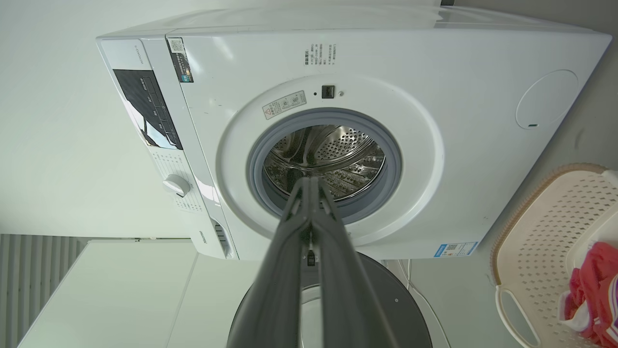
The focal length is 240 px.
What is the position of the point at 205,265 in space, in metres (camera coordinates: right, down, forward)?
(-0.553, 0.507, 1.313)

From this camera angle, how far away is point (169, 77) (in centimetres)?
37.6

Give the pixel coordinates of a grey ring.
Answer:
(394, 183)

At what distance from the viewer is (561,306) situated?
407mm

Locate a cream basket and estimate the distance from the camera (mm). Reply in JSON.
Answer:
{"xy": [536, 231], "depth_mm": 431}

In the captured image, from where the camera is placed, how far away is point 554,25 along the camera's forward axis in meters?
0.372

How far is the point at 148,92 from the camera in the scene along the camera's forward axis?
39.6cm

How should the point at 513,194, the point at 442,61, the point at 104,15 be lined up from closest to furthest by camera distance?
the point at 442,61 → the point at 513,194 → the point at 104,15

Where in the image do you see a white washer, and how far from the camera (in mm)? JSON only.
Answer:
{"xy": [434, 159], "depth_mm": 499}

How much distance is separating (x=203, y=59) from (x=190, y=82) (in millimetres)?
46

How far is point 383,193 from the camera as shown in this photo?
0.572m

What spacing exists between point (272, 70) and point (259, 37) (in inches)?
1.86

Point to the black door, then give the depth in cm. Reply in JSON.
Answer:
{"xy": [400, 309], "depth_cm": 56.5}

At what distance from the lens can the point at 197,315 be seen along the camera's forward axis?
111.0cm

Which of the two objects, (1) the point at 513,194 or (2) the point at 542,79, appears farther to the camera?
(1) the point at 513,194

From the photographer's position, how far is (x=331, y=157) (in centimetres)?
89.7

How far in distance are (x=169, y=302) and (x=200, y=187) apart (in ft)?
3.299

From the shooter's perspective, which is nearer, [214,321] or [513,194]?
[513,194]

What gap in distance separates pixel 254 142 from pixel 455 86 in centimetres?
36.7

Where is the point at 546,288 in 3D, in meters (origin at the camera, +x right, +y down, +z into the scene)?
(0.456, 0.219, 0.430)

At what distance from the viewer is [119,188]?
4.205ft
